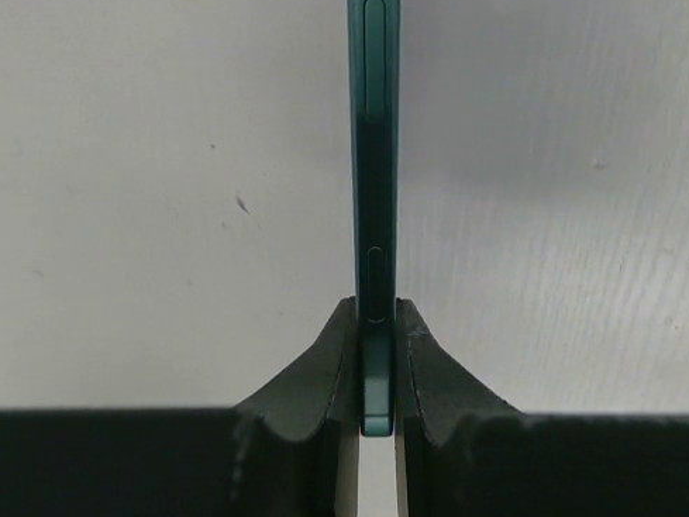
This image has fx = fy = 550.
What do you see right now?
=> I see the narrow side of a dark teal phone, with its buttons facing me, between my dark gripper fingers above a pale, lightly marked surface.
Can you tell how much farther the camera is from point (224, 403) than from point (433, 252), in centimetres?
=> 7.9
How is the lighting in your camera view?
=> It is fairly dim and soft, with a faint shadow on the pale surface.
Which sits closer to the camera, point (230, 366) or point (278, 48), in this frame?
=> point (278, 48)
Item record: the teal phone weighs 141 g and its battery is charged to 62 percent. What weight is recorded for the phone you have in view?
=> 141 g
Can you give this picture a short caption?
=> A slim teal phone held on edge between two dark gripper fingers.
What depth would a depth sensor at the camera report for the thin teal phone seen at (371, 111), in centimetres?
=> 9.3
